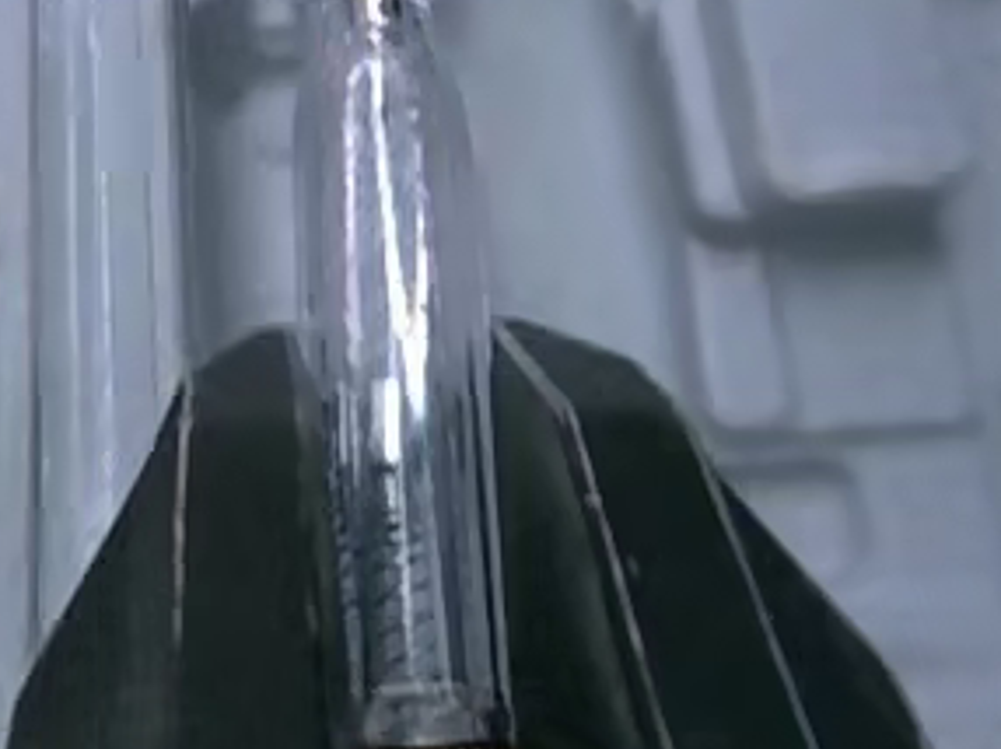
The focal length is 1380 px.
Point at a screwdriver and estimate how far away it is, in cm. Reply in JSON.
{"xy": [397, 323], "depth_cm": 9.7}
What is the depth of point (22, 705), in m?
0.06
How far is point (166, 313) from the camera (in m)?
0.14
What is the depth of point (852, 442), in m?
0.14
